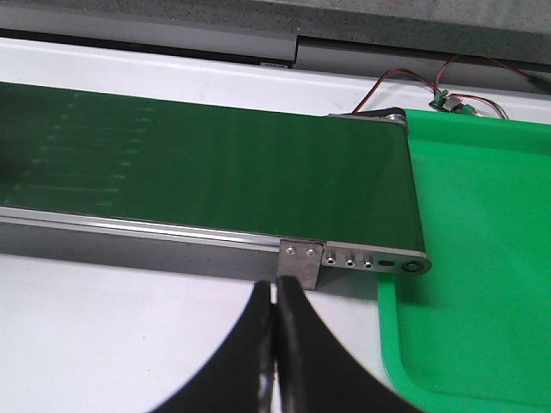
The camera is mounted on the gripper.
### Need depth of the spot at (443, 50) from the camera. I need it in metres. Just the number.
0.523

### Is it the case that the spot at (342, 66) lies farther from the camera than the spot at (24, 88)?
Yes.

### Which is closest to the camera between the spot at (133, 204) and the spot at (63, 34)?
spot at (133, 204)

